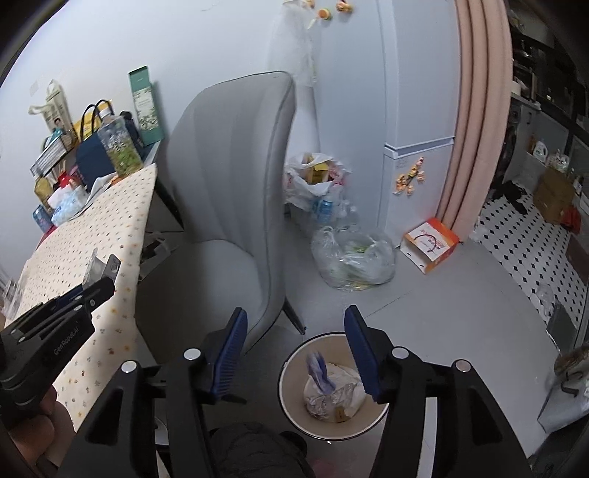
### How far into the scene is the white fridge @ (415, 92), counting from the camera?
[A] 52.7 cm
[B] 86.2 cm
[A]

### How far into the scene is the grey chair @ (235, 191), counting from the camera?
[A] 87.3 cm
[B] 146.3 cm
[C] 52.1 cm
[C]

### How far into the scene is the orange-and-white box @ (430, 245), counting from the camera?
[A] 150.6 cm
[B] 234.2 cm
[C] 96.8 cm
[C]

